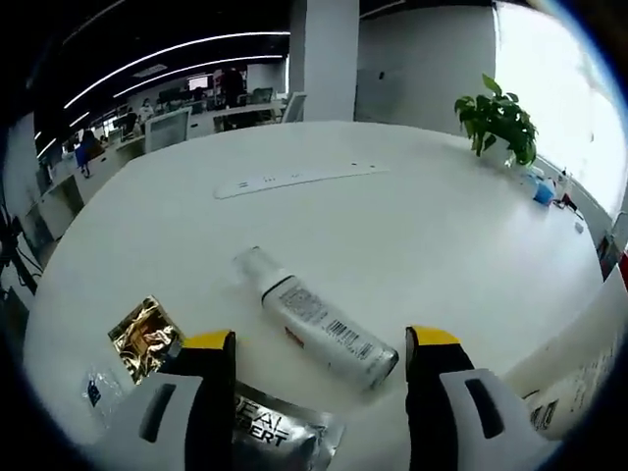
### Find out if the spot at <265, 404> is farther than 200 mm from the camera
no

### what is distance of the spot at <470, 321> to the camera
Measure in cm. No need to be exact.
12

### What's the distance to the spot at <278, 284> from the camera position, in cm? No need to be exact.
12

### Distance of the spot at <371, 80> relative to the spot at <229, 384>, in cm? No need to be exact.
363

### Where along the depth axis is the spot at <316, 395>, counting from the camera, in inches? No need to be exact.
4

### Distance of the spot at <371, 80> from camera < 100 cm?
no

